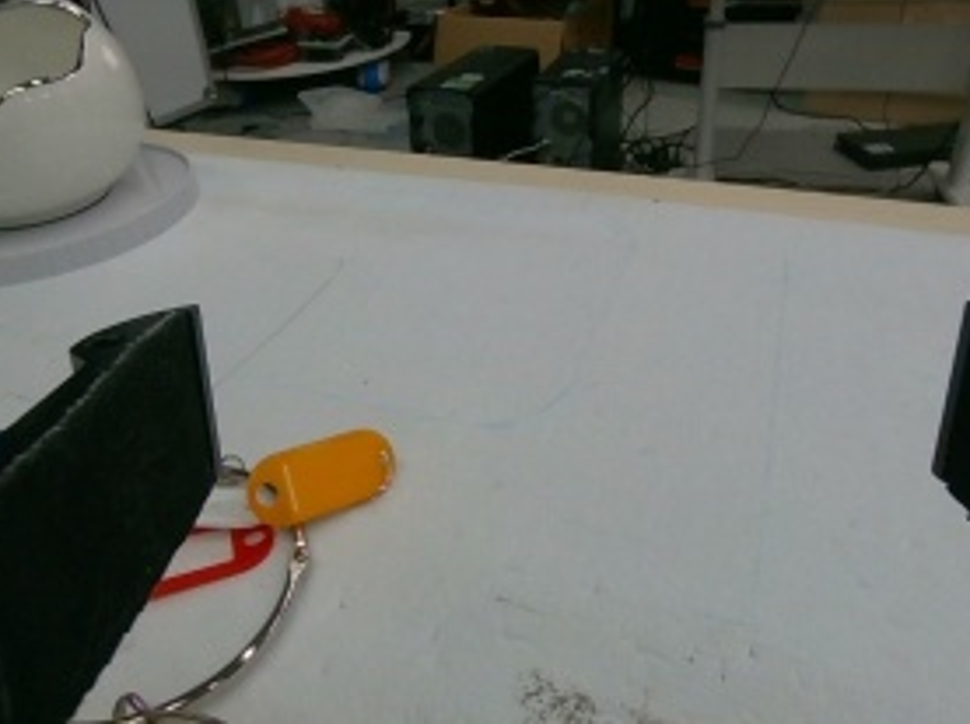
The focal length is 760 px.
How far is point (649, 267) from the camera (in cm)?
35.4
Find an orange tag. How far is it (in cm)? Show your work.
Location: (320, 477)
Edges: (249, 501), (392, 454)
Span in pixels = √((392 - 249)² + (501 - 454)²) = 151 px
True span ≈ 4.4 cm
Depth = focal length × true span / span in pixels = 760 × 4.4 / 151 = 22.1 cm
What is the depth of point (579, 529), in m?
0.225
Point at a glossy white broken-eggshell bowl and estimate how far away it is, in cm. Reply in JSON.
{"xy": [1, 120], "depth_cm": 34.7}
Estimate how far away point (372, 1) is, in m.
3.045
